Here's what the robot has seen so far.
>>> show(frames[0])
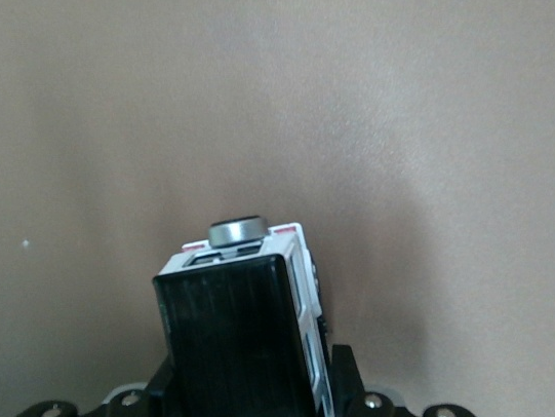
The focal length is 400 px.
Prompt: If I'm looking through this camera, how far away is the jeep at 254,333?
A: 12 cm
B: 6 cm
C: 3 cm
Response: A

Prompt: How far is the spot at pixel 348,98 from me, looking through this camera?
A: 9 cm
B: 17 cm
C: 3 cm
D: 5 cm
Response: B

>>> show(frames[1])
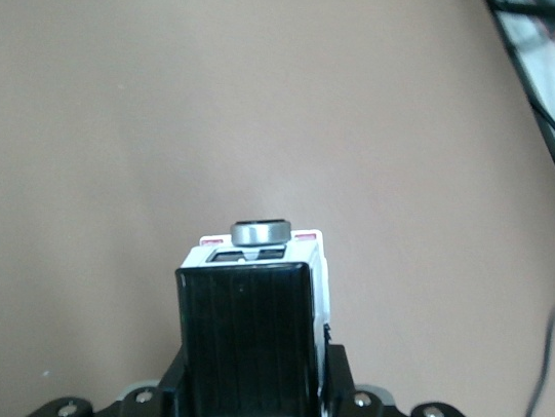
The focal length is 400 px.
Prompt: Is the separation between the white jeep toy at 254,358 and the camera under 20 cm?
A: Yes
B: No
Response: A

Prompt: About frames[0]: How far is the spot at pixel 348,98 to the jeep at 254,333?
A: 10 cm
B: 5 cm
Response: A

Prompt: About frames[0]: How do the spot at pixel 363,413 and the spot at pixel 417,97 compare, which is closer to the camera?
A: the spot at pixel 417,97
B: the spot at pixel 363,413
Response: B

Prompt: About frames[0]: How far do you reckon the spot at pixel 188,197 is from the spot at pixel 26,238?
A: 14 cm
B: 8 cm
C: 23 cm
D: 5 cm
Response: B

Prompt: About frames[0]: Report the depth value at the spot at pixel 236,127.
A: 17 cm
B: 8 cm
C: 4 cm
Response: A

